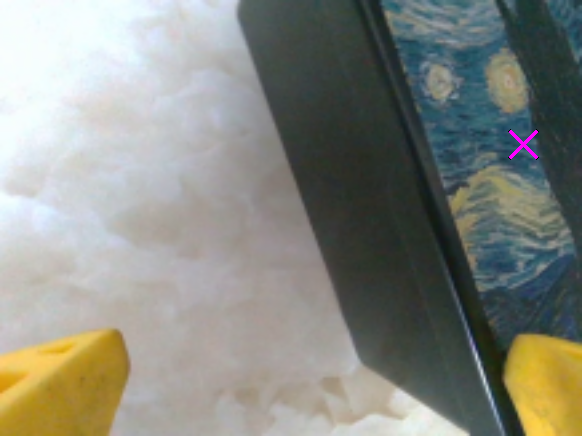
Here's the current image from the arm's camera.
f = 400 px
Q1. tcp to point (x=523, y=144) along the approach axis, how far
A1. around 28 mm

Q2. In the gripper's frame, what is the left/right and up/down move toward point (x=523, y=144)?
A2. right: 51 mm / up: 43 mm

